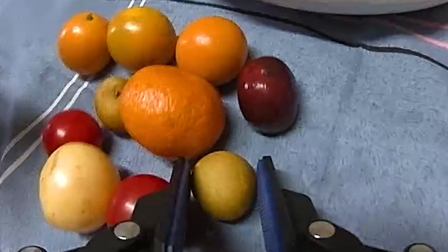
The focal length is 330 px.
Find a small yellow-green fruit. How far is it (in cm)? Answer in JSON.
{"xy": [225, 185], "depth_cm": 11.1}
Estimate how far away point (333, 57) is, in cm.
16.0
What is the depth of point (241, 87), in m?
0.14
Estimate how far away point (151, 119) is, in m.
0.13
